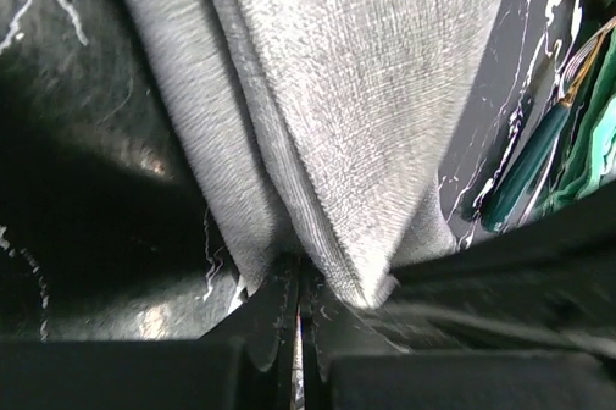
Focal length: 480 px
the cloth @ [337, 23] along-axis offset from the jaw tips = 1.1 cm
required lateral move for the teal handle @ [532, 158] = right
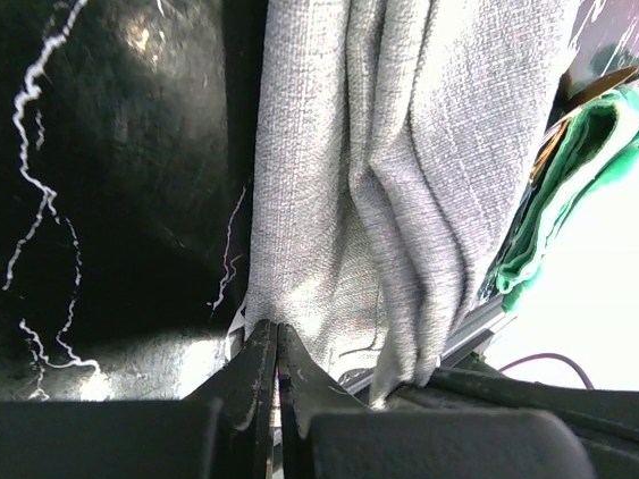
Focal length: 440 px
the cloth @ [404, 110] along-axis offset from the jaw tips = 2.3 cm
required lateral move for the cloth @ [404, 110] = right
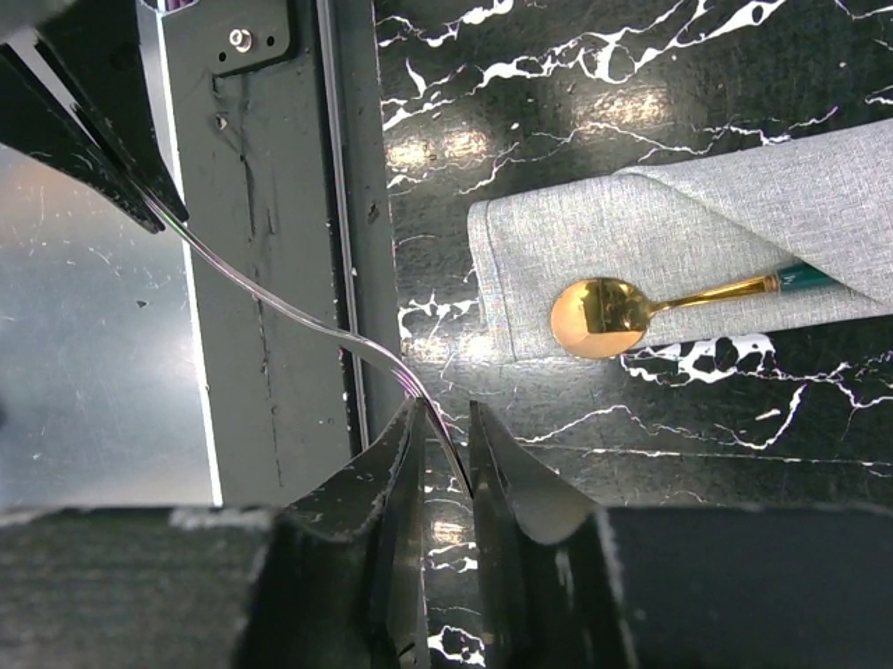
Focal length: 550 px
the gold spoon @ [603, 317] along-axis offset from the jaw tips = 9.2 cm
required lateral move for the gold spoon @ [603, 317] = right
